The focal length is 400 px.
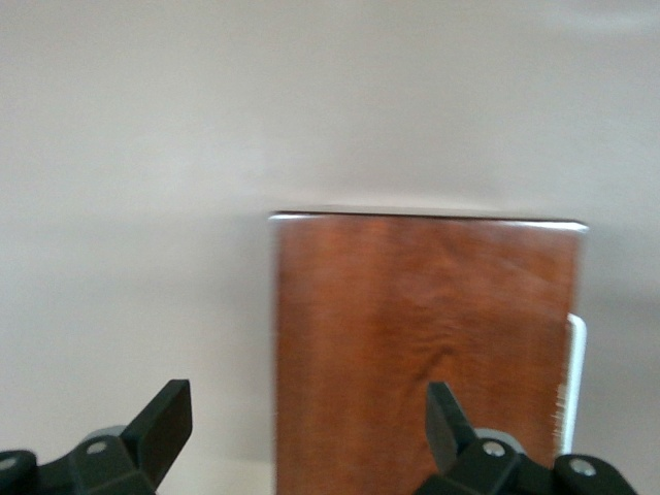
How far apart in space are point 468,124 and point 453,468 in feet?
1.649

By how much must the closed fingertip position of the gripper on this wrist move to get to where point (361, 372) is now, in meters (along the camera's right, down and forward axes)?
(0.036, 0.048, 0.201)

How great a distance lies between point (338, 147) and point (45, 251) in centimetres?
50.0

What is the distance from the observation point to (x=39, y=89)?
60.4cm

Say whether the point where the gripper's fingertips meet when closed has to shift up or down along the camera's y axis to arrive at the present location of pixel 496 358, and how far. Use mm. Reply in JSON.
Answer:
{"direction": "down", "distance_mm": 30}

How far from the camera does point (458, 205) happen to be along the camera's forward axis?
1.766 ft

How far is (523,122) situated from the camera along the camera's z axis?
513 millimetres

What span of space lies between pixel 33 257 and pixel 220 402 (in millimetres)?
385

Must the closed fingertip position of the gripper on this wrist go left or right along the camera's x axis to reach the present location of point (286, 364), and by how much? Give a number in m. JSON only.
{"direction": "left", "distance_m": 0.034}

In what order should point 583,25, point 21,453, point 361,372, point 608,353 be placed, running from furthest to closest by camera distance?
point 608,353 → point 583,25 → point 361,372 → point 21,453

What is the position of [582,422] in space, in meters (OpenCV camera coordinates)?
(0.347, 0.238, 0.553)

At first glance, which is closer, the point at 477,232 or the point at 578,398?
the point at 477,232

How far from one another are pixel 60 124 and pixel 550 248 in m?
0.686

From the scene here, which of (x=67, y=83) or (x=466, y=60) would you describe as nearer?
(x=466, y=60)

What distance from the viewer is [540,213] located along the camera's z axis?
52.4 centimetres

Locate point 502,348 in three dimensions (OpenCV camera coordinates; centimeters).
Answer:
(14.6, 8.3, 34.3)

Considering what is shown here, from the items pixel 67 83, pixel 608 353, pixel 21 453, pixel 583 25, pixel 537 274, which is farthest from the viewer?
pixel 67 83

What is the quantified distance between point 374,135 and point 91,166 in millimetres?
434

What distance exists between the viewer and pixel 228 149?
57.4cm

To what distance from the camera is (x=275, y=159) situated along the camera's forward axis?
1.858ft

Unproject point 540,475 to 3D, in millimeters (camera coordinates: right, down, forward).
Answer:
(53, 57, 101)

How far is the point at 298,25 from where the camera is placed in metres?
0.538

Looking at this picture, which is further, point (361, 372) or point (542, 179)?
point (542, 179)

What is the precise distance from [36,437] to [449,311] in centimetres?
75.5

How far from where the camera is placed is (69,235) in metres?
0.630

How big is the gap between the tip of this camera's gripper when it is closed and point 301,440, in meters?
0.251

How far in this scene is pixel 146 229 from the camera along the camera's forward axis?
1.999ft
